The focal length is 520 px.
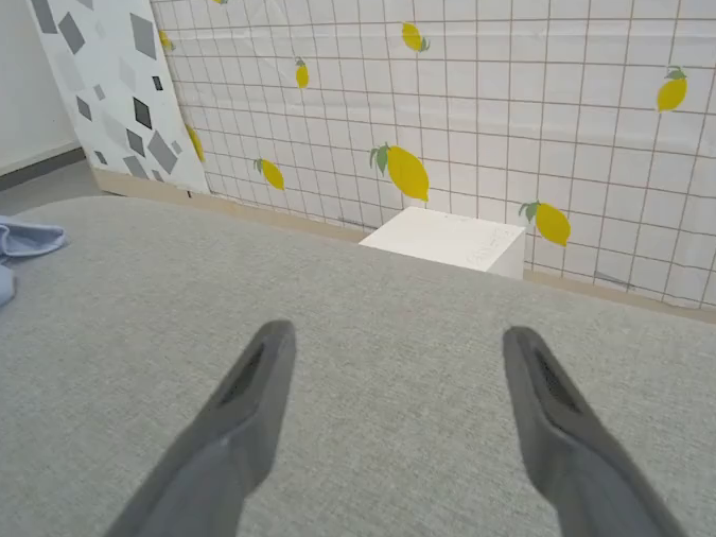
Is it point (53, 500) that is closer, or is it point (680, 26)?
point (53, 500)

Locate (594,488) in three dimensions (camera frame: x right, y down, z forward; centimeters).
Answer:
(3.3, 3.1, 7.0)

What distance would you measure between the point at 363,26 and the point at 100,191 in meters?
1.163

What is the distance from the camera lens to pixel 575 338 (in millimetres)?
250

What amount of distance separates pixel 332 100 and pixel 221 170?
0.403 metres

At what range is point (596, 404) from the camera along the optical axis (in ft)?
0.672

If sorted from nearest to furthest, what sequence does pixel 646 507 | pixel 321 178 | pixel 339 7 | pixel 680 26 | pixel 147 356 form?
pixel 646 507 < pixel 147 356 < pixel 680 26 < pixel 339 7 < pixel 321 178

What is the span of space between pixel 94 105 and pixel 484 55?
3.612ft

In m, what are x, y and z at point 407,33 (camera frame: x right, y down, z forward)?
(0.077, -0.351, 0.788)

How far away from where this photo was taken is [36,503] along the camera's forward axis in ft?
0.629

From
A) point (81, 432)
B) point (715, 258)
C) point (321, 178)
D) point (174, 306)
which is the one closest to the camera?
point (81, 432)

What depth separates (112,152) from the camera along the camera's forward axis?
1481 mm

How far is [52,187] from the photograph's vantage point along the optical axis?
1766 mm

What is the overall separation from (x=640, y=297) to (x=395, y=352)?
654mm

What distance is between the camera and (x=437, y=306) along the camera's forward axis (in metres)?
0.284

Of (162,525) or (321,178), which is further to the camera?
(321,178)

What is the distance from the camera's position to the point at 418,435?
7.89 inches

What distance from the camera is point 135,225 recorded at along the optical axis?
1.463ft

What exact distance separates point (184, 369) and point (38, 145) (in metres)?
1.995

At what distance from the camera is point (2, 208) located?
1661mm

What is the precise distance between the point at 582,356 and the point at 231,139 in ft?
3.398

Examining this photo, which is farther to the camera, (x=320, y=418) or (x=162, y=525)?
(x=320, y=418)

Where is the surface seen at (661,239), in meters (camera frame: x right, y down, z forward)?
(0.421, -0.040, 0.702)
